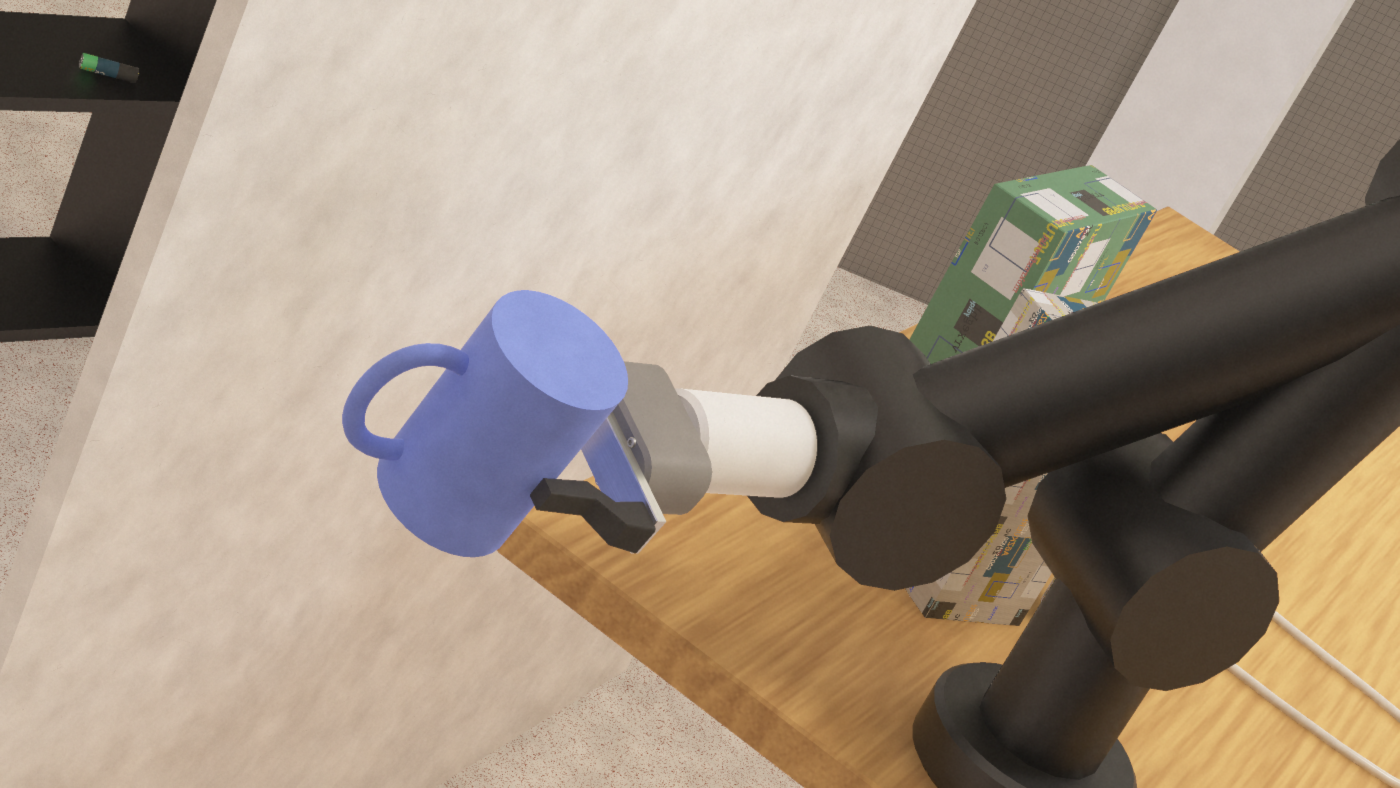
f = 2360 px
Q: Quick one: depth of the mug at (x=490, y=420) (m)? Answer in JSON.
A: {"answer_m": 1.02}
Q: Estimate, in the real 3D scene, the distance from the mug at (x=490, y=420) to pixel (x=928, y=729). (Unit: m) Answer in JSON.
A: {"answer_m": 0.38}
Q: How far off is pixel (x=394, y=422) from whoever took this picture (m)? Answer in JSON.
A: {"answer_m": 1.83}
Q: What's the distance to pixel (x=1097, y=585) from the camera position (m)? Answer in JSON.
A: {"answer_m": 1.21}
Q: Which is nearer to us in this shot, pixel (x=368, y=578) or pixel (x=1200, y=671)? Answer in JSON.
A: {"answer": "pixel (x=1200, y=671)"}
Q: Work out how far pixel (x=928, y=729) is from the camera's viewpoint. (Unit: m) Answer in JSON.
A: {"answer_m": 1.29}
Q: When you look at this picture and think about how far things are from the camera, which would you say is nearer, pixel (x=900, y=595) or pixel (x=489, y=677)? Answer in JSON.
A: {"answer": "pixel (x=900, y=595)"}
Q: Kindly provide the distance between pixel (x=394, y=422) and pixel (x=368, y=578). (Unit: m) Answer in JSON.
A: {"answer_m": 0.20}
